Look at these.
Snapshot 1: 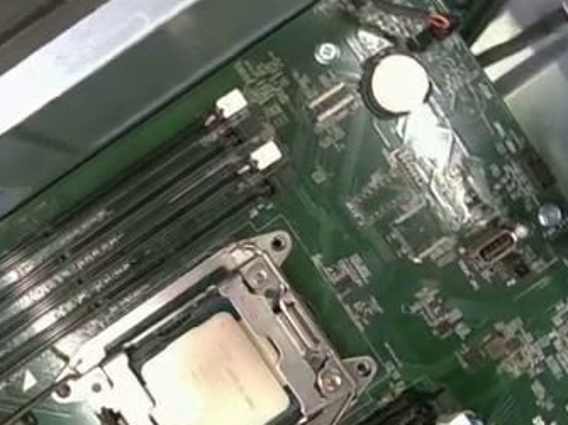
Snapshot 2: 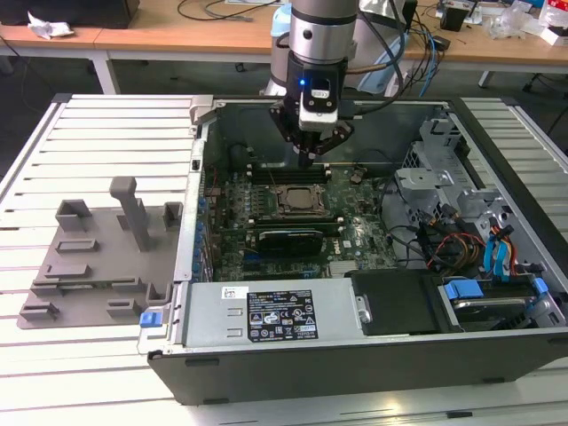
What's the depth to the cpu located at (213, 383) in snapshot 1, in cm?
About 23.9cm.
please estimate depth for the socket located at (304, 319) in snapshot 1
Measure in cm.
About 24.5cm.
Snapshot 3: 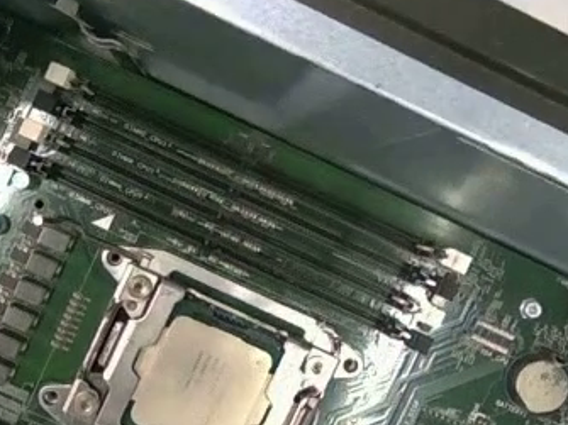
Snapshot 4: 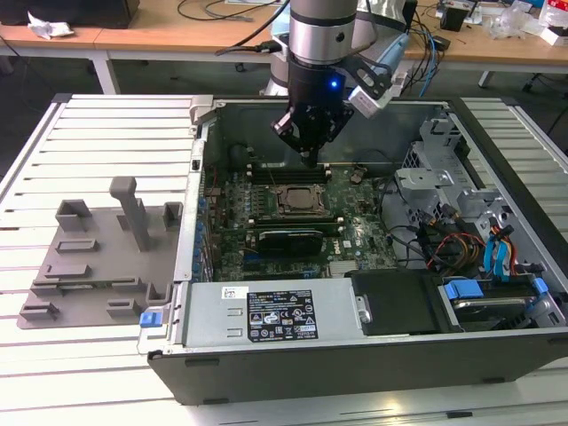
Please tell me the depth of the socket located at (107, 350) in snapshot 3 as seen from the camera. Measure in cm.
About 23.6cm.
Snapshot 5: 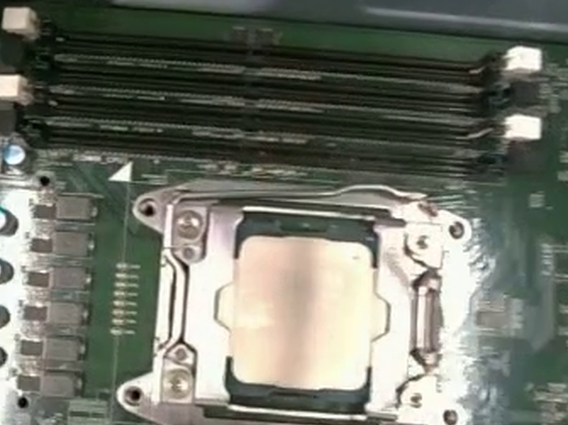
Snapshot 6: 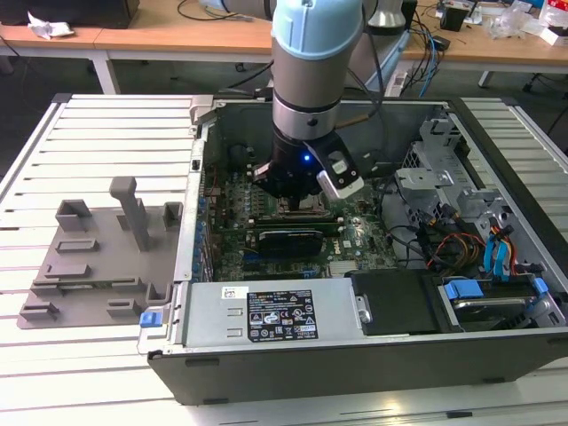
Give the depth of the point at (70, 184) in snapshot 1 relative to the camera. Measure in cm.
About 23.6cm.
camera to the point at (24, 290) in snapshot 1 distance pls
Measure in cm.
About 23.5cm.
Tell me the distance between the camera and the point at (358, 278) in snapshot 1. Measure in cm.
About 25.4cm.
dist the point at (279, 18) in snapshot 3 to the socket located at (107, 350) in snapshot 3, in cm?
About 17.3cm.
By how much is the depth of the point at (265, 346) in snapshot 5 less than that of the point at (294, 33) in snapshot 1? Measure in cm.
4.9cm.
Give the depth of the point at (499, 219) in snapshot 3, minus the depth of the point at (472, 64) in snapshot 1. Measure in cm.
-3.7cm.
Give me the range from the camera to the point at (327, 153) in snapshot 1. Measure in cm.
About 25.0cm.
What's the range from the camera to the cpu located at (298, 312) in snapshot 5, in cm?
About 19.9cm.
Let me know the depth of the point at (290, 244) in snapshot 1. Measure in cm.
About 24.8cm.
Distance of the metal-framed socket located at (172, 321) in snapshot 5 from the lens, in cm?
About 19.7cm.
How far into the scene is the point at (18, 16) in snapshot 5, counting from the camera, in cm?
About 18.8cm.
